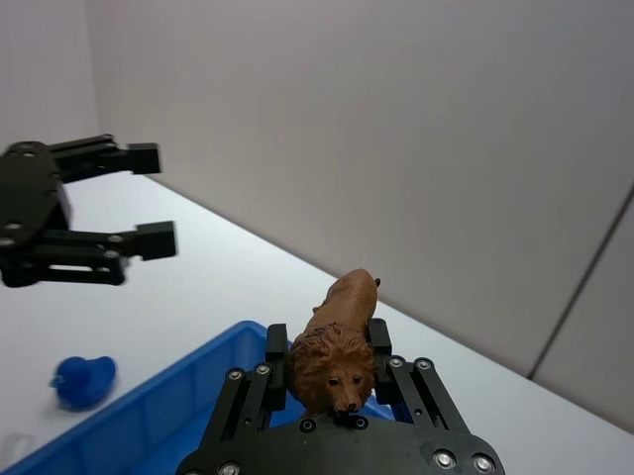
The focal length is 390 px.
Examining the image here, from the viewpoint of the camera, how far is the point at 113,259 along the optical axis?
0.175m

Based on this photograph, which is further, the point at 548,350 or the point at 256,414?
the point at 548,350

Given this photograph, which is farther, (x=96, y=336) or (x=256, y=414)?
(x=96, y=336)

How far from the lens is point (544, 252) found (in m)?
0.412

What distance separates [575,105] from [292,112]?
34.6 cm

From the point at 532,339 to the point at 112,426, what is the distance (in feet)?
1.409

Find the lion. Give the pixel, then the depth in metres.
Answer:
(332, 346), 0.141 metres

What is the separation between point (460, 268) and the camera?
475 millimetres

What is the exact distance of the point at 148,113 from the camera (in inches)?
30.58

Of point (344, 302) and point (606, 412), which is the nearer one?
point (344, 302)

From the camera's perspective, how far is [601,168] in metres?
0.360

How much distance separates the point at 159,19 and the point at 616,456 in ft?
2.848

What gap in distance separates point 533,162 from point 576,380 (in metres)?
0.247

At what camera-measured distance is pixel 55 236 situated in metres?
0.175

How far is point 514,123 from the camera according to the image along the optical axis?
1.293 feet

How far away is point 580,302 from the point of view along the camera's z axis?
1.324 ft

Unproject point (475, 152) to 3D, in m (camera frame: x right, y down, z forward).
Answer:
(0.175, -0.093, 0.426)

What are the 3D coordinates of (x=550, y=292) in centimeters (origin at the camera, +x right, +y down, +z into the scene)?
(25.4, 5.9, 41.8)
